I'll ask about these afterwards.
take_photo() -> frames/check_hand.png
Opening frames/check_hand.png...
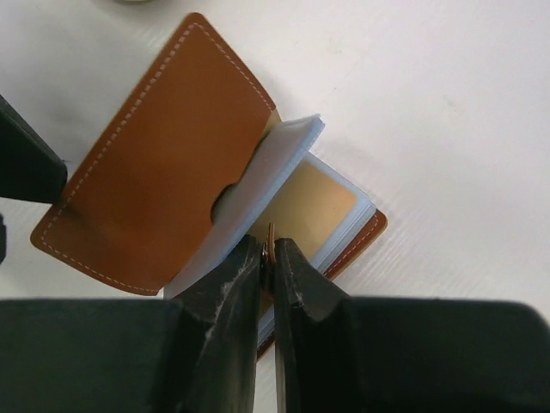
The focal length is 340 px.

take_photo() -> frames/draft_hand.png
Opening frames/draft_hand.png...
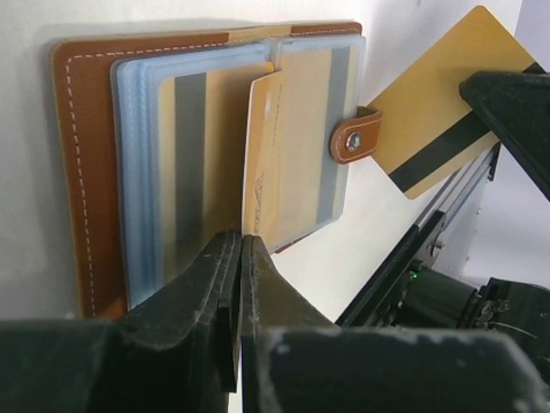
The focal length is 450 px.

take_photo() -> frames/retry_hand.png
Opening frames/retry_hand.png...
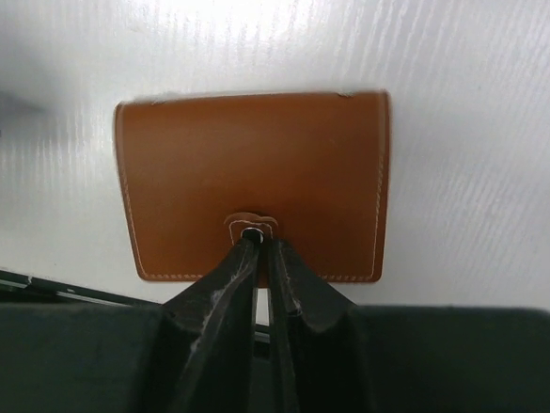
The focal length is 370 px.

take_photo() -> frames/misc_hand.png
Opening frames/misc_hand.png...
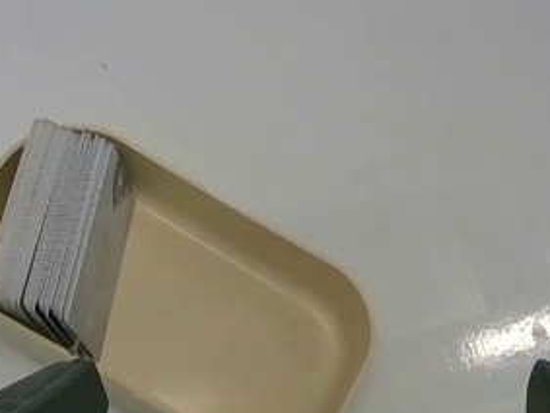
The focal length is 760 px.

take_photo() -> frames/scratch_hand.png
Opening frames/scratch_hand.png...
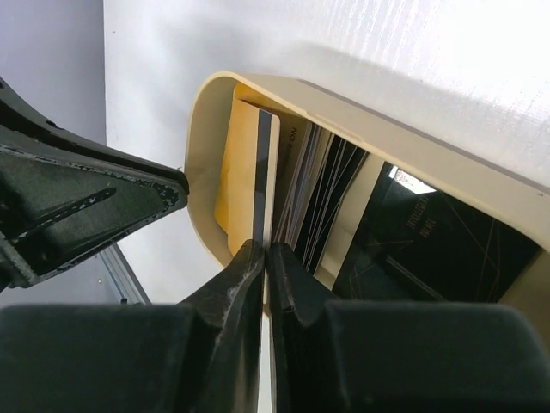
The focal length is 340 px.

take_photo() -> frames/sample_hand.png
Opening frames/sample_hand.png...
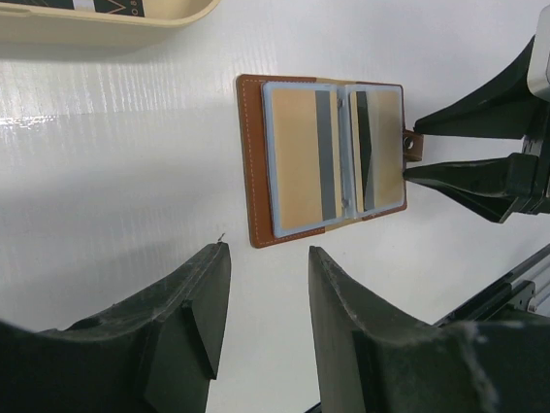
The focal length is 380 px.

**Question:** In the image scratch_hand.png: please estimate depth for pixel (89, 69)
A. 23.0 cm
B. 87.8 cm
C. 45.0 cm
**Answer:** C

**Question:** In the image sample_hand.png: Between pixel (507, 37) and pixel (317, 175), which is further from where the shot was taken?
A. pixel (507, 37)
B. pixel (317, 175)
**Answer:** A

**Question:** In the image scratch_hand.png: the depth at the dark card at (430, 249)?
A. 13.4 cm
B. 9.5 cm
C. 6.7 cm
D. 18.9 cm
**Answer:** A

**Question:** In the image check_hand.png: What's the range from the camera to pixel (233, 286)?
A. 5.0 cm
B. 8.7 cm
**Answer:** B

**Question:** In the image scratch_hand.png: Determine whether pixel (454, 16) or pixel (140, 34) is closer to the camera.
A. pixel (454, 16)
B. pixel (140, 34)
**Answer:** A

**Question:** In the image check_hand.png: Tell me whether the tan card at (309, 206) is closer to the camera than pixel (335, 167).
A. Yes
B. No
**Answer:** A

